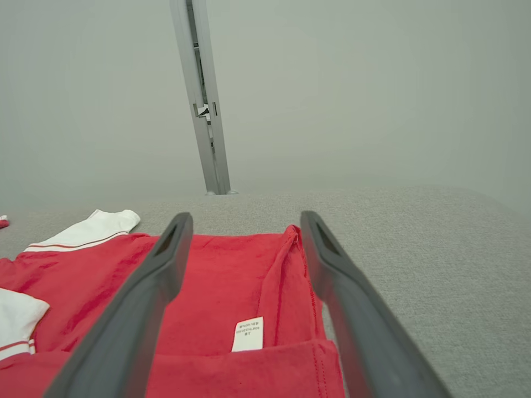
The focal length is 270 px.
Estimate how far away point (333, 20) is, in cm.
61.3
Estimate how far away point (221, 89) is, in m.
0.711
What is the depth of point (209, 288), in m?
0.295
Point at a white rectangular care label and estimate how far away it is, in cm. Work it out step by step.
Location: (250, 328)
Endpoints: (234, 334), (263, 334)
Apparent size = 263 - 234 = 29 px
True size ≈ 2.5 cm
Depth = focal length * true size / apparent size = 270 * 2.5 / 29 = 23.3 cm
